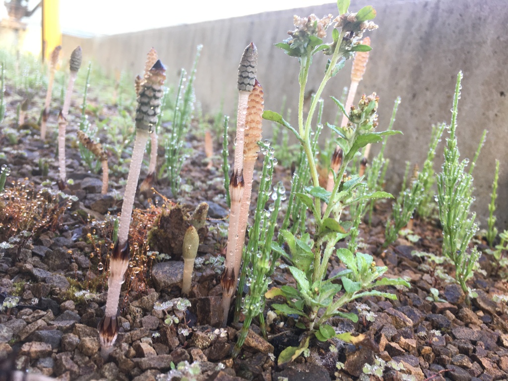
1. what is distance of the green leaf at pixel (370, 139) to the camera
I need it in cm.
About 22 cm.
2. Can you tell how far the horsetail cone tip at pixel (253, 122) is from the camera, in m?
That's 0.24 m.
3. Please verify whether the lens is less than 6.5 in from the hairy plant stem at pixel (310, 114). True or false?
false
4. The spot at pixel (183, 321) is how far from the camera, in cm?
25 cm.
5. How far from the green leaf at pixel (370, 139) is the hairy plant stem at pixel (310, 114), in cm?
Estimated: 4 cm.
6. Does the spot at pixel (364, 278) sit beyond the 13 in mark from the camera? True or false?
false
